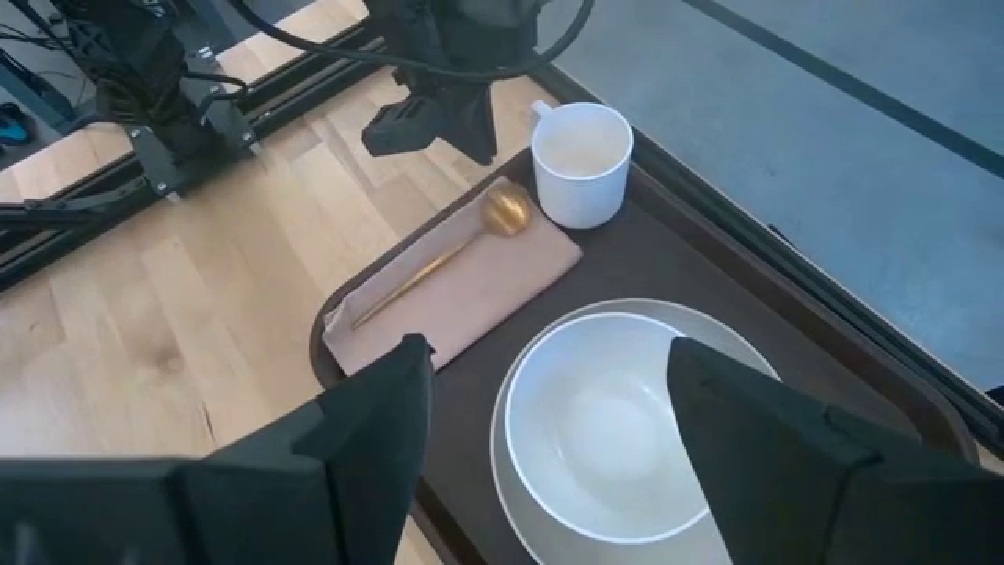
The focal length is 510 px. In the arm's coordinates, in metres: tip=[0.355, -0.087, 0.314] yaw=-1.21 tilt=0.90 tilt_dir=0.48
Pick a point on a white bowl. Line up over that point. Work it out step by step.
White bowl: pixel (604, 433)
Where the gripper would land: (572, 505)
Offset right in the picture ≈ 0.027 m
Offset up in the picture ≈ 0.054 m
Picture right, in the arm's axes = (cos(yaw), sin(yaw)) = (cos(-1.21), sin(-1.21)) = (0.353, -0.936)
Picture up, in the arm's axes = (-sin(yaw), cos(yaw)) = (0.936, 0.353)
Move = offset right × picture right + offset up × picture up = 0.027 × (0.353, -0.936) + 0.054 × (0.936, 0.353) = (0.060, -0.006) m
Target = tip + move = (0.355, -0.087) + (0.060, -0.006) = (0.415, -0.093) m
Length of the move = √(0.060² + (-0.006)²) = 0.060 m
Lined up to begin with (within 0.02 m)? 0.060 ≥ 0.02, so no
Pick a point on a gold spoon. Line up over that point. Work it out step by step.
Gold spoon: pixel (507, 211)
Where the gripper would land: (572, 505)
Offset right in the picture ≈ -0.047 m
Offset up in the picture ≈ 0.273 m
Picture right, in the arm's axes = (cos(yaw), sin(yaw)) = (cos(-1.21), sin(-1.21)) = (0.353, -0.936)
Picture up, in the arm's axes = (-sin(yaw), cos(yaw)) = (0.936, 0.353)
Move = offset right × picture right + offset up × picture up = -0.047 × (0.353, -0.936) + 0.273 × (0.936, 0.353) = (0.239, 0.140) m
Target = tip + move = (0.355, -0.087) + (0.239, 0.140) = (0.594, 0.053) m
Length of the move = √(0.239² + 0.140²) = 0.277 m
Lined up to begin with (within 0.02 m)? 0.277 ≥ 0.02, so no
